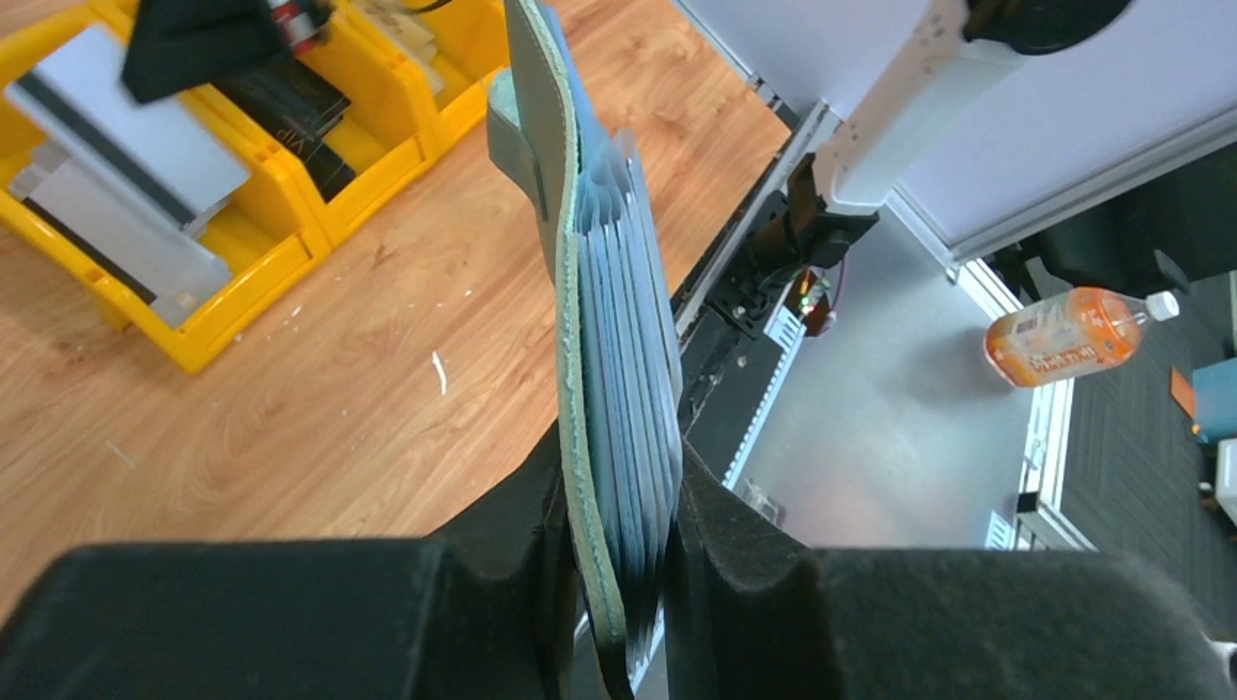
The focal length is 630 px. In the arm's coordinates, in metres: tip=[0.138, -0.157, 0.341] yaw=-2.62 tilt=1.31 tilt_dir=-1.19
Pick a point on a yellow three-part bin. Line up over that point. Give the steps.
Yellow three-part bin: at (276, 229)
Where the gripper would land: (395, 551)
Gap right in the picture: about -0.114 m
Gap up in the picture: about 0.198 m
Picture right, in the arm's axes = (cos(yaw), sin(yaw)) = (cos(-2.62), sin(-2.62)) = (-0.867, -0.498)
Picture up, in the arm's axes = (-sin(yaw), cos(yaw)) = (0.498, -0.867)
Move = gap right * picture right + gap up * picture up = -0.114 * (-0.867, -0.498) + 0.198 * (0.498, -0.867) = (0.197, -0.115) m
Target = tip + move = (0.138, -0.157) + (0.197, -0.115) = (0.335, -0.272) m
Length of the move = sqrt(0.197^2 + (-0.115)^2) = 0.228 m
Lined up already (within 0.02 m)? 0.228 >= 0.02, so no
